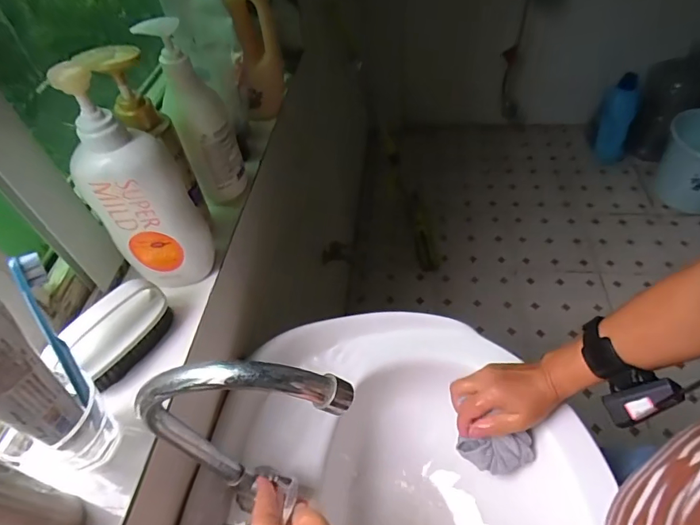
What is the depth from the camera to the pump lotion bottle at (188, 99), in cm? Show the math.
Edge pixels: (151, 19), (236, 199)
Real size across the view ≈ 23.4 cm
Size in the image = √((236 − 151)² + (199 − 19)²) = 199 px
Focal length ≈ 450 px
Distance from the camera = focal length × real size ÷ size in the image = 450 × 23.4 ÷ 199 = 52.9 cm
